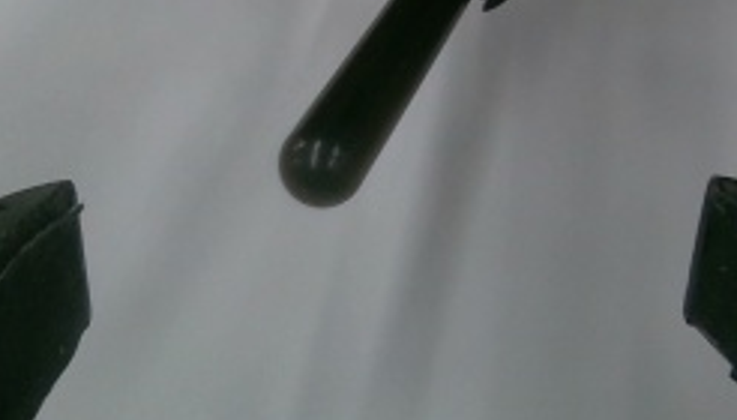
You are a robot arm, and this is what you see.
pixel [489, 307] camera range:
8.3 in
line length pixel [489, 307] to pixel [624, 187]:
2.6 in
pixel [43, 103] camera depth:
9.2 in
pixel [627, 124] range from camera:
9.6 in
